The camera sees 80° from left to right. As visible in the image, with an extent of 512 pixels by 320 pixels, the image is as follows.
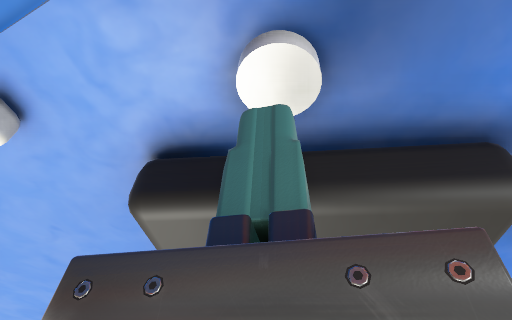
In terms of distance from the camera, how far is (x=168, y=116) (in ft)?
0.578

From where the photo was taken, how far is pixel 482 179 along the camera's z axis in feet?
0.496

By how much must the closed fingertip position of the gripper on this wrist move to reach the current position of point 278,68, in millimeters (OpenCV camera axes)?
(2, -33, 5)

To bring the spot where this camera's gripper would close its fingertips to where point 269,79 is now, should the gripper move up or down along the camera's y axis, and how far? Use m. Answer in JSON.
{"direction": "up", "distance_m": 0.029}

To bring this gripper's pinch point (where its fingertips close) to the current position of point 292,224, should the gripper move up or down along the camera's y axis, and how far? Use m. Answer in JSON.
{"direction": "down", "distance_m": 0.024}

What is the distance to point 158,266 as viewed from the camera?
2.76 inches

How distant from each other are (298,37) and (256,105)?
3.7 centimetres

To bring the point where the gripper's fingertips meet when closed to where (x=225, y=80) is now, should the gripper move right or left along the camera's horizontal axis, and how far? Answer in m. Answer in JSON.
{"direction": "left", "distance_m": 0.023}

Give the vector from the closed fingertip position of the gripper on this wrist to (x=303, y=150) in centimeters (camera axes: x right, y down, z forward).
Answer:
(2.2, 0.2, 5.9)

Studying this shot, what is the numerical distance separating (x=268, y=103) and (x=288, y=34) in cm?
3.3

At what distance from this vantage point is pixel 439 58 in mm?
144

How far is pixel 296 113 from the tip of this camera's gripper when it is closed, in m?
0.031

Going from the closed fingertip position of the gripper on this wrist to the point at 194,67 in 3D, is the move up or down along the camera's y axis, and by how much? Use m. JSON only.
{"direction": "up", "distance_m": 0.038}

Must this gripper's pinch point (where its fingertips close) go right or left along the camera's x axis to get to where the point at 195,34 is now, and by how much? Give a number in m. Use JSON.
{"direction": "left", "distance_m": 0.036}

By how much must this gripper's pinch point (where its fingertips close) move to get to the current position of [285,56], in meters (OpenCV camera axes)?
(0.005, -0.037, 0.001)

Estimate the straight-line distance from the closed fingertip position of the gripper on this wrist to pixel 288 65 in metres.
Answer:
0.035

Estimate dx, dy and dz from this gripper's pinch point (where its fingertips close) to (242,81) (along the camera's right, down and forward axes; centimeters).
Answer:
(-1.4, -2.9, 1.2)

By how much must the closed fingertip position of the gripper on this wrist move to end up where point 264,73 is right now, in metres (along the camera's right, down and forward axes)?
(-0.004, -0.031, 0.007)

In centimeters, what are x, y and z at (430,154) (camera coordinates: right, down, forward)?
(9.5, -0.3, 16.5)

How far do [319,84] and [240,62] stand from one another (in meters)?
0.038
